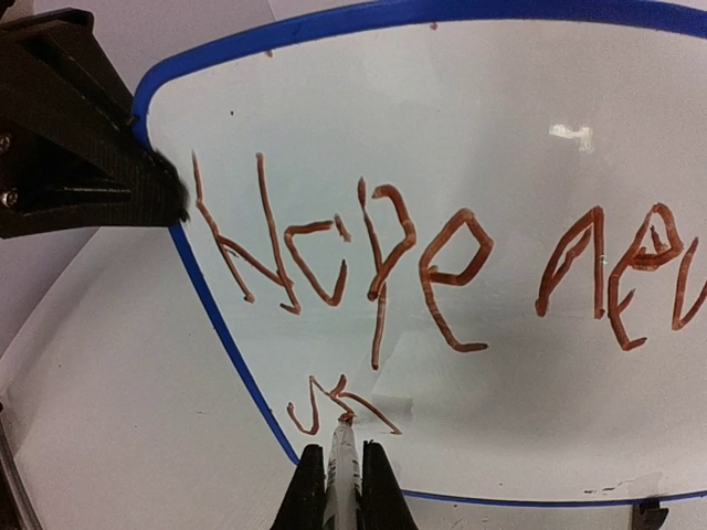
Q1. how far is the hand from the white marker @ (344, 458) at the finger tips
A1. 0.3 cm

